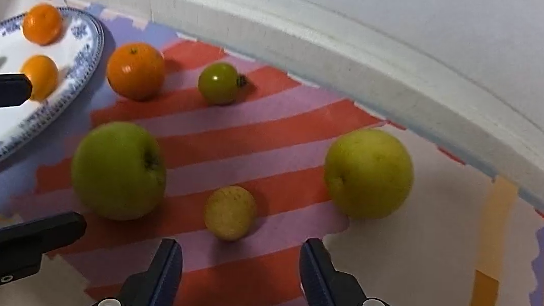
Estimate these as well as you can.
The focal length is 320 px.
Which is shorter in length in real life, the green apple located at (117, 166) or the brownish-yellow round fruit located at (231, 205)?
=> brownish-yellow round fruit
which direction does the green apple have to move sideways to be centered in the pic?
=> right
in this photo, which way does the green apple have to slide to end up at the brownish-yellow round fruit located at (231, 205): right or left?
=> right
